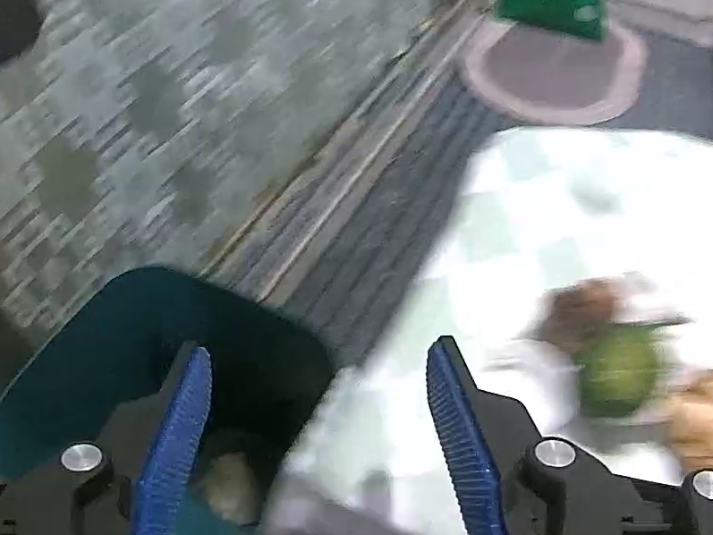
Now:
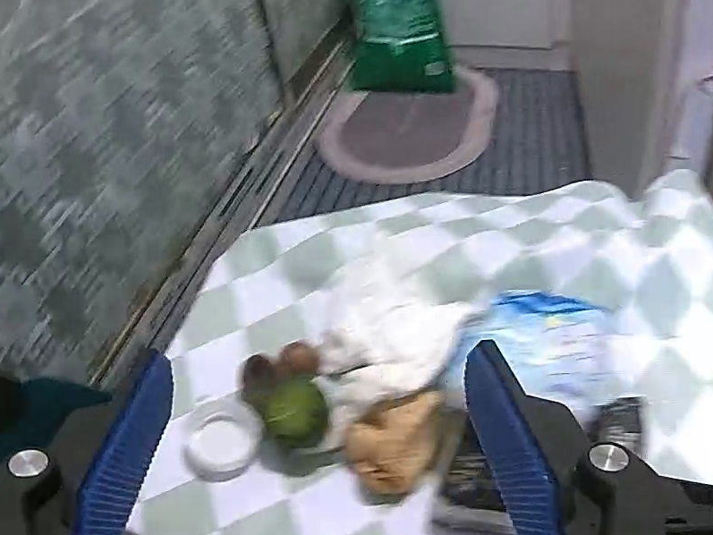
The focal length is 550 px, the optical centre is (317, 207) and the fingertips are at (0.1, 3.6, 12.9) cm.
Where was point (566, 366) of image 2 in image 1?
out of view
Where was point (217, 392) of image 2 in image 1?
[500, 329]
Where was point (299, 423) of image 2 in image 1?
[632, 387]
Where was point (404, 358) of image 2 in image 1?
out of view
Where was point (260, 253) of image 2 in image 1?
[526, 162]
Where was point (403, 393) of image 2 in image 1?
out of view
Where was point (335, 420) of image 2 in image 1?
[655, 386]
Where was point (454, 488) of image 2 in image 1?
out of view
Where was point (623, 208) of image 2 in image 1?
out of view
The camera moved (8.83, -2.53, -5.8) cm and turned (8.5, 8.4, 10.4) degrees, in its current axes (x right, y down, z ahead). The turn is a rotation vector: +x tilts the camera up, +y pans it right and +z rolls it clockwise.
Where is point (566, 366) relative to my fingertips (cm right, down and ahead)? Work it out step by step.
Match in image 1: out of view, so can't triangulate
Depth ≈ 17.9 cm
Right of the camera ≈ 9.1 cm
Down from the camera ≈ 5.8 cm
Offset = (right, down, depth) − fingertips = (9.1, 5.8, 17.9) − (0.1, 3.6, 12.9) = (9.0, 2.2, 5.0) cm
Would the fingertips close on that exact spot? no
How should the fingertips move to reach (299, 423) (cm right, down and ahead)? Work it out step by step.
Match in image 1: (632, 387)
Lens distortion: too large to triangulate
Depth ≈ 19.4 cm
Right of the camera ≈ -0.7 cm
Down from the camera ≈ 8.1 cm
Offset = (right, down, depth) − fingertips = (-0.7, 8.1, 19.4) − (0.1, 3.6, 12.9) = (-0.8, 4.5, 6.5) cm
Would the fingertips close on that exact spot? no
